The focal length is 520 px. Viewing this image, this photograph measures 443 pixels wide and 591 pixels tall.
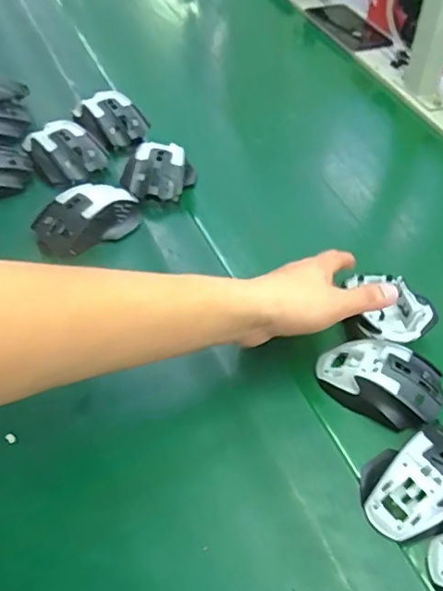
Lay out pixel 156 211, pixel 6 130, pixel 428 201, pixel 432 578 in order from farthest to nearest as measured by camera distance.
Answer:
pixel 428 201
pixel 6 130
pixel 156 211
pixel 432 578

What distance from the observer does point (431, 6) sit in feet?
2.391

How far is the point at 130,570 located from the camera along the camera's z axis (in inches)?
14.44

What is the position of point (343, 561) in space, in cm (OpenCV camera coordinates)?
(9.0, 19.9, 35.2)

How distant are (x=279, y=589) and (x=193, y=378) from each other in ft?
0.640

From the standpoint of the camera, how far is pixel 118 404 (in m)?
0.458

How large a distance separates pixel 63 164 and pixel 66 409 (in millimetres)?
316

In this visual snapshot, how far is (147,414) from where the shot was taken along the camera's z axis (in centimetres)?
45.2

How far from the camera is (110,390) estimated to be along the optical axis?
46.4 centimetres

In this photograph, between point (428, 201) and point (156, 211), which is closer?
point (156, 211)

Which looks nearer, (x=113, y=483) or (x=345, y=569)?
(x=345, y=569)

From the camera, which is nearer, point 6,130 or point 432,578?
point 432,578

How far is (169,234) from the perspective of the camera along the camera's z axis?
24.70 inches

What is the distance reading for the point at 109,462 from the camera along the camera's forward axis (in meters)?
0.430

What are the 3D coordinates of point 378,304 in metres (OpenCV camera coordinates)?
(0.137, 0.009, 0.445)

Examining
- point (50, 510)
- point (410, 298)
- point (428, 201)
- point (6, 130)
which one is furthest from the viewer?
point (428, 201)

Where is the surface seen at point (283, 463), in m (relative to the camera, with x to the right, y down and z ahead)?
(0.051, 0.140, 0.411)

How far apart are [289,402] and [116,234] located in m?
0.276

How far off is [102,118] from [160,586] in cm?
55.6

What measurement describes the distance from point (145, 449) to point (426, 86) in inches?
26.57

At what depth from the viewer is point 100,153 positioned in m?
0.672

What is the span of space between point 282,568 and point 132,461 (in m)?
0.153

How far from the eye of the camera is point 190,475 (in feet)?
1.359
